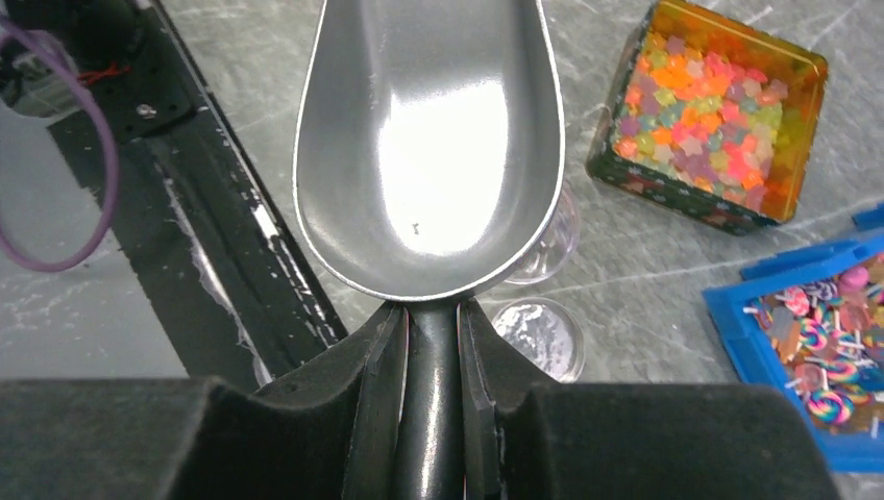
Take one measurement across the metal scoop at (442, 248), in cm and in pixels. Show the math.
Actual size: about 6.1 cm
Endpoints: (311, 248), (530, 248)
Apparent size = 530 - 311 = 219 px
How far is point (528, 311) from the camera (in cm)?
39.9
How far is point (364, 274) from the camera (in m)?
0.131
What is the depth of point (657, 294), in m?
0.412
